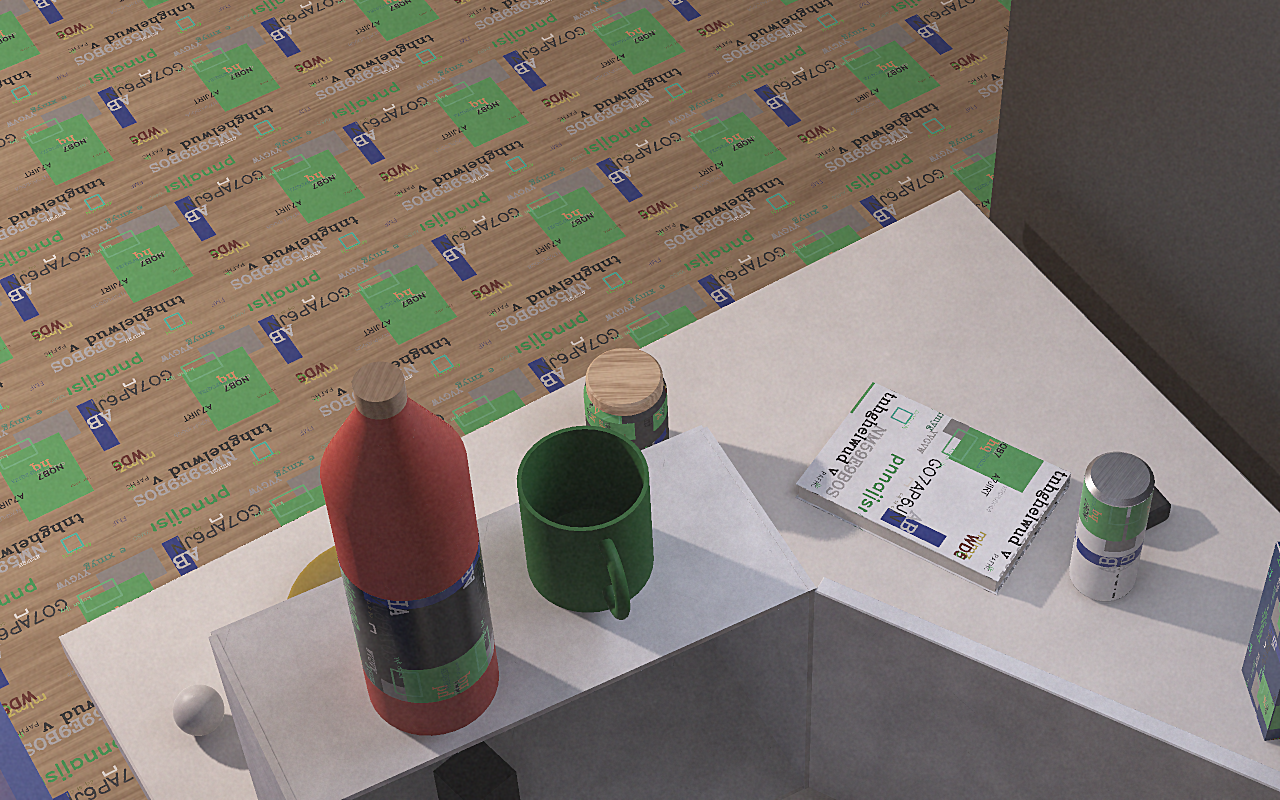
**Question:** So how far away from us is the book near (934, 487) in this picture?
**Answer:** The book near (934, 487) lies at roughly 6.8 feet from the camera.

**Question:** Guess how far the point at (380, 662) is from the lens.
**Answer:** In this image, the depth of the point at (380, 662) is roughly 5.2 feet.

**Question:** Any idea how far the point at (1140, 549) is from the jar near (628, 396)?
**Answer:** The distance separating the point at (1140, 549) and the jar near (628, 396) is roughly 1.4 feet.

**Question:** how far is it the point at (1194, 696) to the book near (934, 487)
**Answer:** Between the point at (1194, 696) and the book near (934, 487), the distance is 0.9 feet.

**Question:** Report the depth value at the ball near (198, 710).
**Answer:** The estimated depth of the ball near (198, 710) from the camera is 6.3 feet.

**Question:** Do you think the mug near (586, 495) or the jar near (628, 396) is closer to the camera?
**Answer:** The nearer to the camera, of the mug near (586, 495) and the jar near (628, 396), is the mug.

